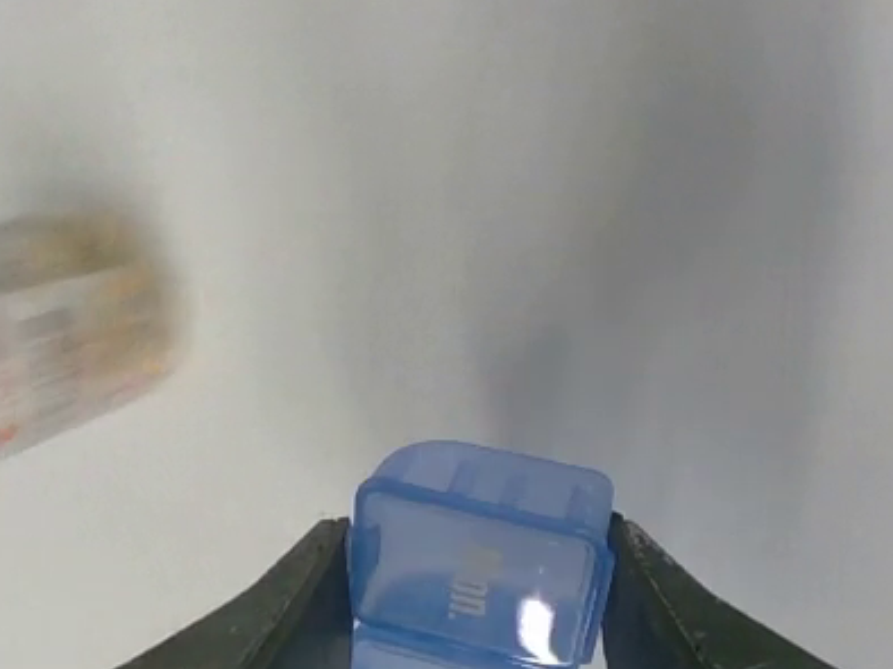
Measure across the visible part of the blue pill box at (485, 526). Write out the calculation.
Real size ≈ 3.1 cm
Opposite edges: (460, 645), (501, 452)
Apparent size = √((501 − 460)² + (645 − 452)²) = 197 px
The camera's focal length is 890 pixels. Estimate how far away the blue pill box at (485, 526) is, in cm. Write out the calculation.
Depth = focal length × real size / apparent size = 890 × 3.1 / 197 = 14.0 cm
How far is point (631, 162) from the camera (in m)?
0.164
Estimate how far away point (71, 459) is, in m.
0.258
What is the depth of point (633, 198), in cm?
16.6
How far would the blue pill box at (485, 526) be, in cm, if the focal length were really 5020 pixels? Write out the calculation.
Depth = focal length × real size / apparent size = 5020 × 3.1 / 197 = 79.0 cm
